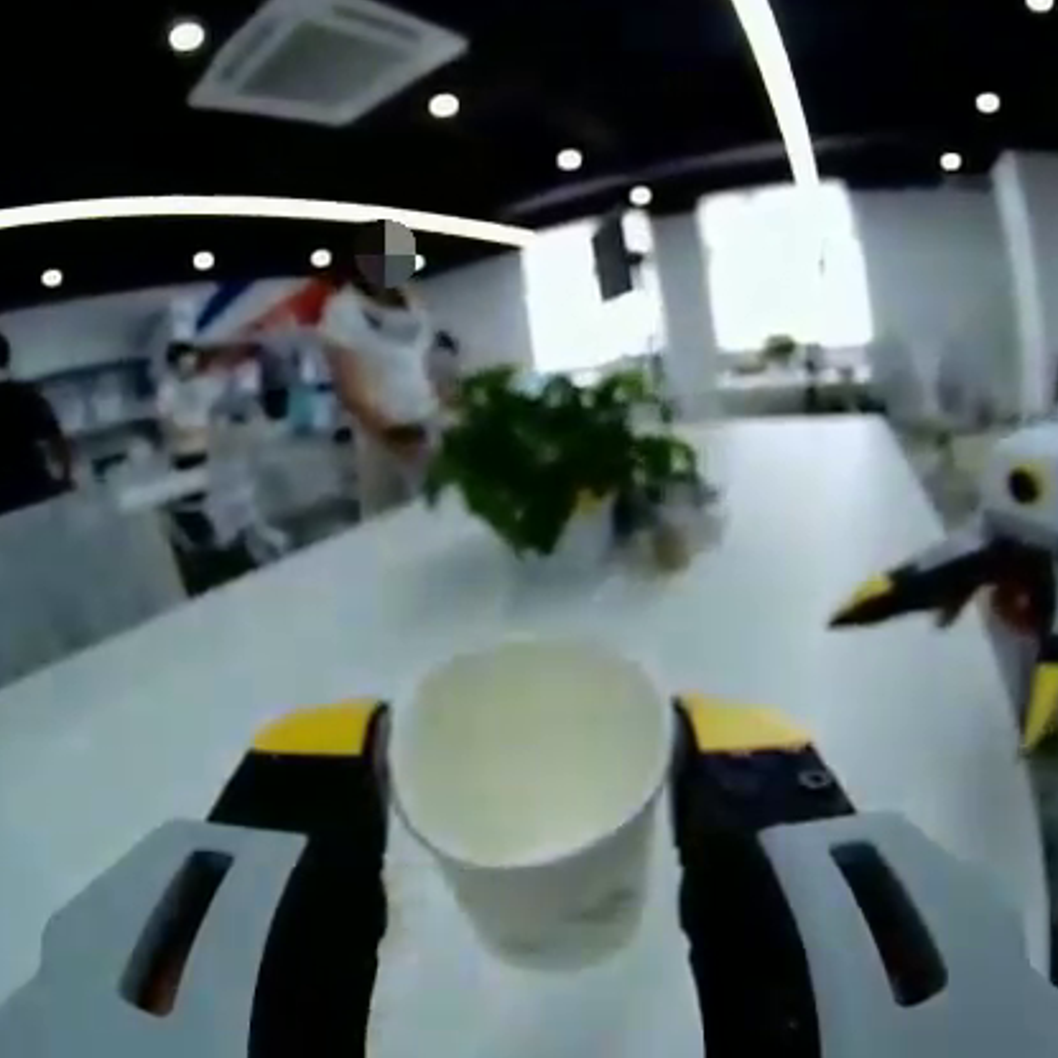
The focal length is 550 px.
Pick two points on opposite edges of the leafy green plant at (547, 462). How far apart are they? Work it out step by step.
Physical size ≈ 38.7 cm
Edge pixels: (438, 458), (697, 468)
Apparent size = √((697 − 438)² + (468 − 458)²) = 259 px
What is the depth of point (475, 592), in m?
0.782
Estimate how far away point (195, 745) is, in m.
0.453
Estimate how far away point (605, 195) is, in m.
5.173
